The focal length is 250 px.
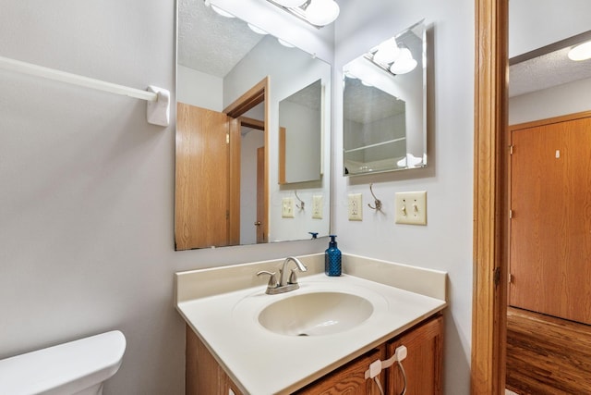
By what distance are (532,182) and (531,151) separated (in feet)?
1.07

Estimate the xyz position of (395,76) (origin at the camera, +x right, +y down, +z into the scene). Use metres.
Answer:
(0.41, -0.50, 1.02)

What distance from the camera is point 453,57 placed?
0.87 metres

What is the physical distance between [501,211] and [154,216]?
3.62 ft

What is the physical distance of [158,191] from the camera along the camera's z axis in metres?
0.81

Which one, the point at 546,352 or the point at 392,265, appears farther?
the point at 546,352

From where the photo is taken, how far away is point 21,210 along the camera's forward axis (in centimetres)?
62

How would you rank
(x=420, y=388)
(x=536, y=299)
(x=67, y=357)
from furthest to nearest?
1. (x=536, y=299)
2. (x=420, y=388)
3. (x=67, y=357)

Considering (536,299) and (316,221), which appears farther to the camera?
(536,299)

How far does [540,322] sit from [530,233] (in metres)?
0.83

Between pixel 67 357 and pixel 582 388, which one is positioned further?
pixel 582 388

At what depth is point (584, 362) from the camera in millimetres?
1712

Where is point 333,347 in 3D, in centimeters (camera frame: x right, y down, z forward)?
(9, 34, 57)

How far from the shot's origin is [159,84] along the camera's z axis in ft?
2.70

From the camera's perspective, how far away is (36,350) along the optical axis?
24.6 inches

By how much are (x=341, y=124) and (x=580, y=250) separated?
2.67 m

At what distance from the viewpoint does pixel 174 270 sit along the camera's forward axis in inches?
32.7

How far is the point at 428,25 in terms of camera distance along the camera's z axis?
94cm

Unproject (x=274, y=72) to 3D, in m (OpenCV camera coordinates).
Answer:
(-0.09, -0.56, 1.11)

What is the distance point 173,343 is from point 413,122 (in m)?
1.17

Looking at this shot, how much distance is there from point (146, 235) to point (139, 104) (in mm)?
412

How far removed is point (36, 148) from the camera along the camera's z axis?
0.64 m

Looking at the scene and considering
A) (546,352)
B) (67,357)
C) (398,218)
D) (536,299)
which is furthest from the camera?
(536,299)
